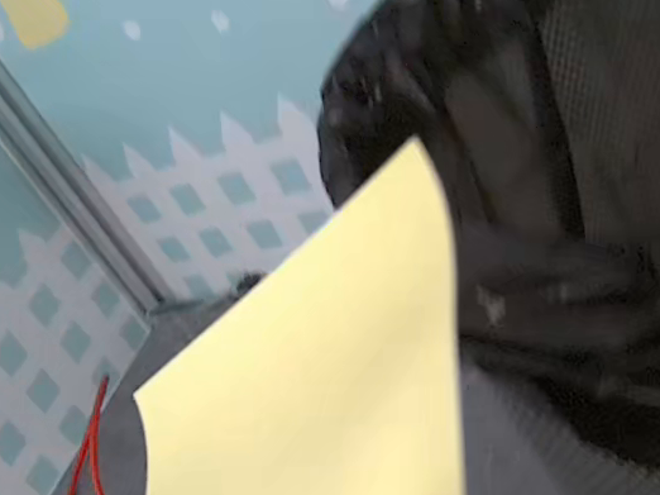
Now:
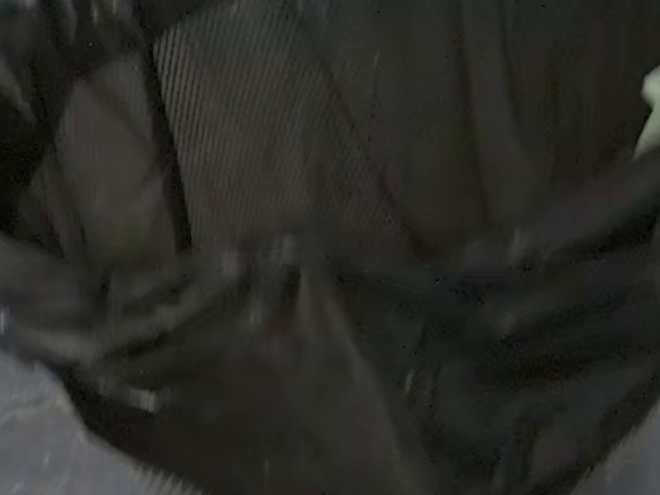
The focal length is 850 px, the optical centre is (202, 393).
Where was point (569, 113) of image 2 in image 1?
out of view
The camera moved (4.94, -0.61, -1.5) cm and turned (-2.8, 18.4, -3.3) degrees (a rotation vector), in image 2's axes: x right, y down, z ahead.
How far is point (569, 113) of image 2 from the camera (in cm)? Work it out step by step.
Match in image 1: out of view, so can't triangulate
Depth by eye ≈ 35.1 cm
